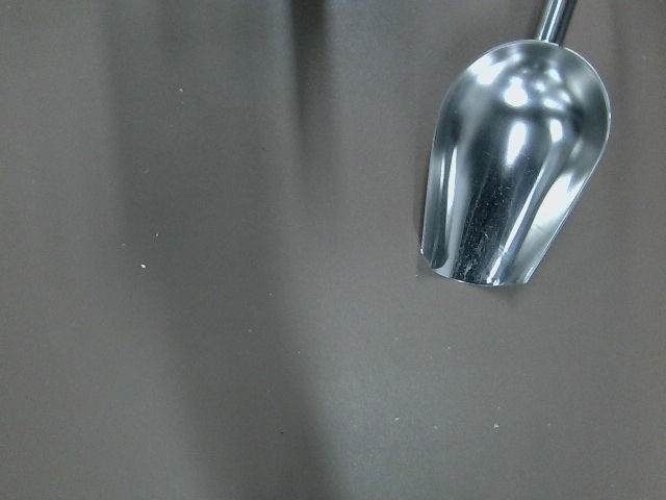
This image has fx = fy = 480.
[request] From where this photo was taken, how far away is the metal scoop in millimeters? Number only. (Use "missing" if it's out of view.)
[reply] 284
